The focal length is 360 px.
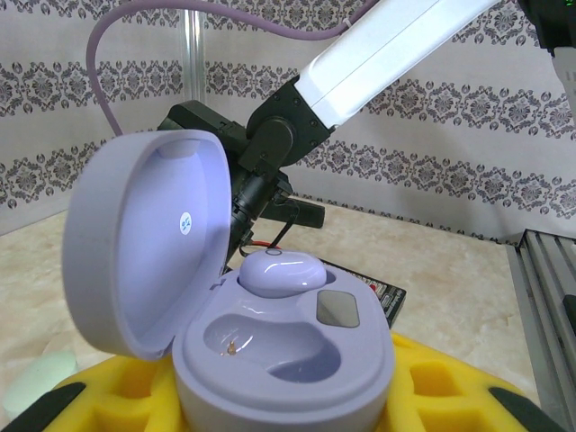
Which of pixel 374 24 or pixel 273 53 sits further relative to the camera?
pixel 273 53

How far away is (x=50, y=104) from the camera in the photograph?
55.3 centimetres

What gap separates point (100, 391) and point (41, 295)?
17.17 inches

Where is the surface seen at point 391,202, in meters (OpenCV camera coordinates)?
(0.229, -0.033, 0.737)

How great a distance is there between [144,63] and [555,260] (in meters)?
0.81

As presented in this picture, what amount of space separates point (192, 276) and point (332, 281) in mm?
35

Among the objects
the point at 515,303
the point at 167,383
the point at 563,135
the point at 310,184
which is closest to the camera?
the point at 167,383

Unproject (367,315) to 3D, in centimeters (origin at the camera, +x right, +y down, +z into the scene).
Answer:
(1.7, 2.0, 7.2)

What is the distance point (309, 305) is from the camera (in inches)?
2.91

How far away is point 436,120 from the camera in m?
0.64

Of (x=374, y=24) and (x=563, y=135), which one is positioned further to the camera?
(x=563, y=135)

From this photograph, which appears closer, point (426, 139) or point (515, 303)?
point (515, 303)

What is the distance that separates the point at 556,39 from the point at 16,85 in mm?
641

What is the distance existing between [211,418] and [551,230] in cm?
75.9

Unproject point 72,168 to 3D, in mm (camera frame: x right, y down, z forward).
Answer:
(-364, -87, 610)

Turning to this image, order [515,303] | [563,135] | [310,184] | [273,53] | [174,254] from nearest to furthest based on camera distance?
[174,254] < [515,303] < [563,135] < [273,53] < [310,184]

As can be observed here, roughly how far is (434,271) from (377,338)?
0.49 metres

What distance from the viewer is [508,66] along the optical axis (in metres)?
0.57

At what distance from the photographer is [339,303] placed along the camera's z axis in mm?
76

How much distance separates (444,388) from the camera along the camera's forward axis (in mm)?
67

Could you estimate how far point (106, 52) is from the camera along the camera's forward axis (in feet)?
2.03

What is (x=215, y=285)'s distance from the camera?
0.280 feet

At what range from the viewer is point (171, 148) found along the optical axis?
0.07 meters
